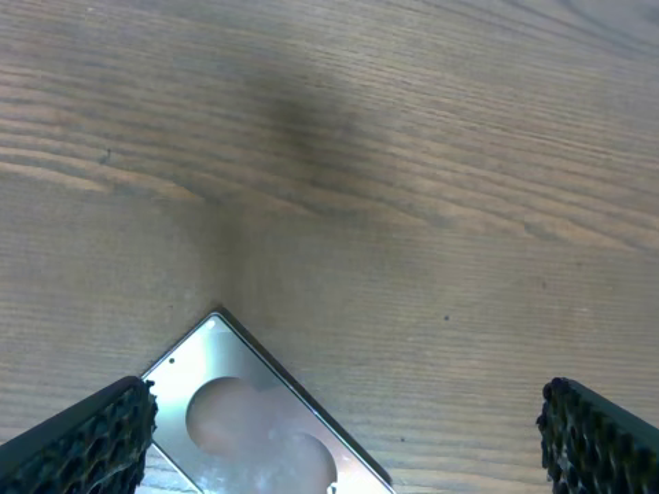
Camera-to-surface at (268, 93) range in mm?
Answer:
334 mm
Ranking the surface at (591, 372) and the surface at (113, 358) by distance from the camera, which comes out farther?
Answer:
the surface at (591, 372)
Estimate how far the surface at (591, 372) lies from the surface at (268, 93) in the physical scene. (in mm)
Answer:
319 mm
